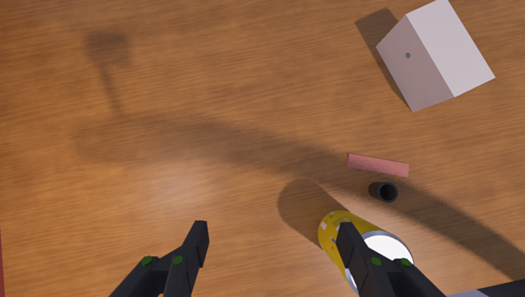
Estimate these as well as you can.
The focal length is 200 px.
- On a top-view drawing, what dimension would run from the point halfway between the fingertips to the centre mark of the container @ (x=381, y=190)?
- about 0.177 m
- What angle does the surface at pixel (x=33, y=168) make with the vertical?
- about 90°
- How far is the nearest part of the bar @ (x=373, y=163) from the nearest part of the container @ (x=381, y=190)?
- about 0.015 m
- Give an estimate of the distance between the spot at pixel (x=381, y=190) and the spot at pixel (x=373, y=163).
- about 0.045 m
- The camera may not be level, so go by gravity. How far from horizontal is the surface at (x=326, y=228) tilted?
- about 90°
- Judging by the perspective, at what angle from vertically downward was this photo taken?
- about 6°
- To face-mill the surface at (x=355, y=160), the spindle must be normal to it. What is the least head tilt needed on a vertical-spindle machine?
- about 0°
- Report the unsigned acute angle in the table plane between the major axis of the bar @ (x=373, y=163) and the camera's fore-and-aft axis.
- about 78°
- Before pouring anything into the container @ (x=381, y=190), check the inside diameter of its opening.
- about 0.024 m
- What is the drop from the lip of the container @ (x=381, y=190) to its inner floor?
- about 0.027 m
